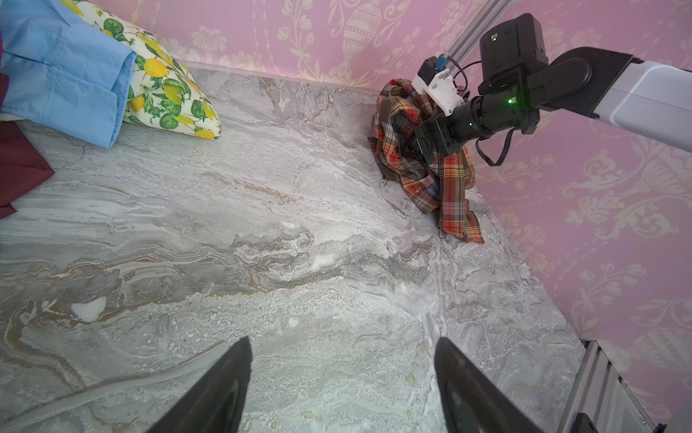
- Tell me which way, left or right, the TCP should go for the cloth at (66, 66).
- Left
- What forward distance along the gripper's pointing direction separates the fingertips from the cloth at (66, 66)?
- Around 21.0 cm
